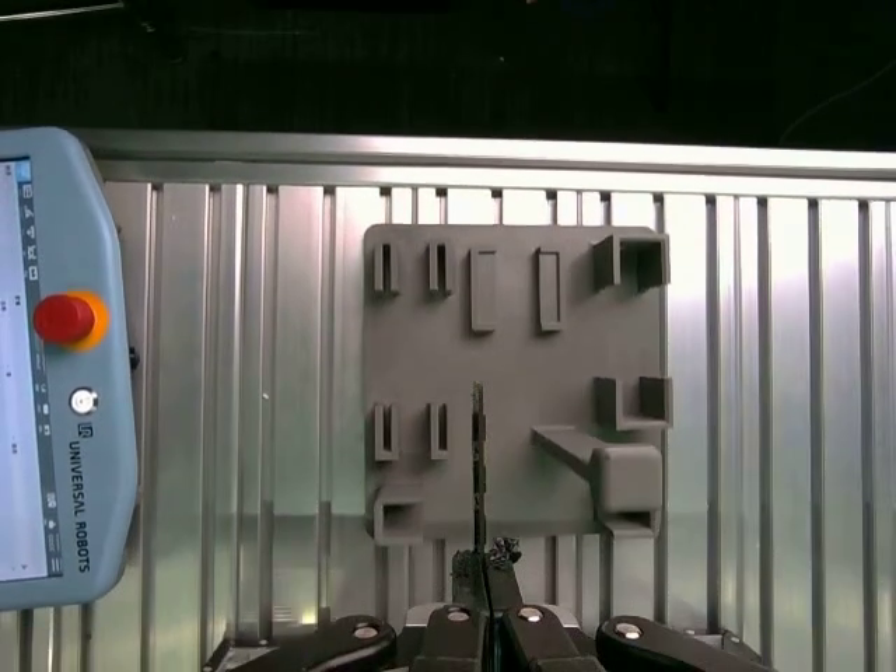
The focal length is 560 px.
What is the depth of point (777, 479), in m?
0.40
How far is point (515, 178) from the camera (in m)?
0.39
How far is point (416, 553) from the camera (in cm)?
38.4
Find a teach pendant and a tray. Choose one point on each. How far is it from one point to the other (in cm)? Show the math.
Teach pendant: pixel (56, 363), depth ≈ 33.3 cm
Tray: pixel (560, 380), depth ≈ 38.4 cm
Difference in the image plane ≈ 31.6 cm
Depth difference = 38.4 - 33.3 = 5.1 cm
Distance = sqrt(difference in the image plane^2 + depth difference^2) = sqrt(31.6^2 + 5.1^2) = 32.0 cm
